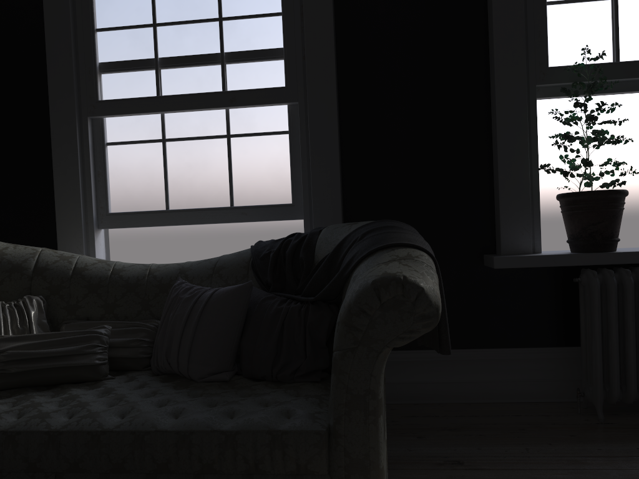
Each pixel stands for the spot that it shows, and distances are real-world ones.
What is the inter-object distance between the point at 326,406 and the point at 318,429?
0.23 metres

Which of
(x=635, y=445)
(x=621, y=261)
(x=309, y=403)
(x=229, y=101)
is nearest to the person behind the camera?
(x=309, y=403)

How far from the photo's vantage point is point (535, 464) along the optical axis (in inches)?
98.5

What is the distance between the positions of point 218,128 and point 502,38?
5.90ft

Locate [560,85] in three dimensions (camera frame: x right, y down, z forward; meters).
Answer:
(1.42, -0.98, 3.26)

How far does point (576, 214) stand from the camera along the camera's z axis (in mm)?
3095

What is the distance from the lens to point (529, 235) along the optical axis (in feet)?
10.7

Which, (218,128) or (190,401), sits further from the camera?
(218,128)

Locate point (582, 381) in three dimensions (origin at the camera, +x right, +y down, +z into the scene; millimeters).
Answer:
(1520, 757, 3198)

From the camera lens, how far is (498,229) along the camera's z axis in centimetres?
331

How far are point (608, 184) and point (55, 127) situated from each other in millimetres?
3340

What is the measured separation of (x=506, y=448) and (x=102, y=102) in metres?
3.10

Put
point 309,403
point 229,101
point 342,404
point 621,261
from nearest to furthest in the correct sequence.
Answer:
point 342,404
point 309,403
point 621,261
point 229,101

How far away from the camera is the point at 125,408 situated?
213cm

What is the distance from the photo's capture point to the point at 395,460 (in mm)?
2609

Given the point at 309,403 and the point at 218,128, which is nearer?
the point at 309,403

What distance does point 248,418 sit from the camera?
6.45 ft

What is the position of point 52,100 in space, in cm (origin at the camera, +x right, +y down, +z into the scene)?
(-171, -96, 353)

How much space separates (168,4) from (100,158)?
1071mm

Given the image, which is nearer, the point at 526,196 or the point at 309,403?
the point at 309,403

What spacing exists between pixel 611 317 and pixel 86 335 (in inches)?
106

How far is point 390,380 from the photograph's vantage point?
348 cm

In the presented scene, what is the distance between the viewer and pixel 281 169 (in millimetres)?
3503
